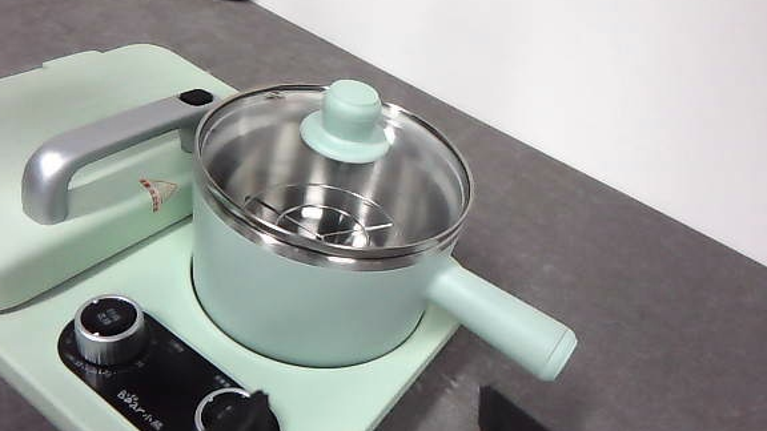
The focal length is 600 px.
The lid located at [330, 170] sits 0.238 meters from the gripper's fingertips.
